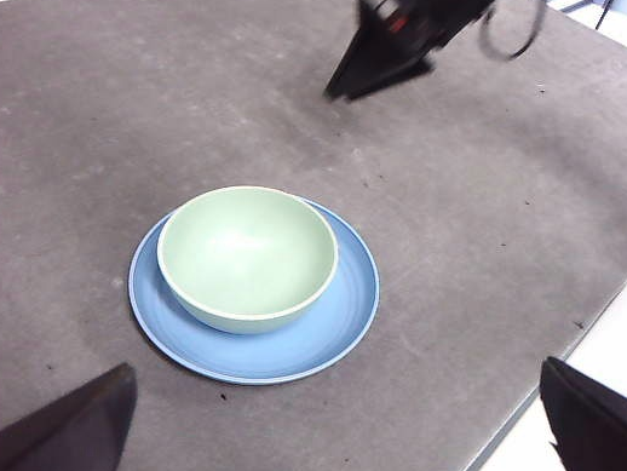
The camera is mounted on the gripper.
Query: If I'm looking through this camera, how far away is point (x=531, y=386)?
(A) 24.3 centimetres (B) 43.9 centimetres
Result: (B)
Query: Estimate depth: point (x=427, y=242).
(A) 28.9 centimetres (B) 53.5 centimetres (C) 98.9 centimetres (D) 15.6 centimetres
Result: (B)
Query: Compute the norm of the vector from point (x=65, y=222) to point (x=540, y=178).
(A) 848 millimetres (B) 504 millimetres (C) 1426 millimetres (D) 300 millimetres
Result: (B)
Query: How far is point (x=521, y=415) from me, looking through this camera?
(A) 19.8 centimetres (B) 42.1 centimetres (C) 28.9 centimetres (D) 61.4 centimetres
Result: (B)
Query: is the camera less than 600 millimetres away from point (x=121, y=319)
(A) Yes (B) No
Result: (A)
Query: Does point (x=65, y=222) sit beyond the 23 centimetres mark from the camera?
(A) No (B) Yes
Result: (B)
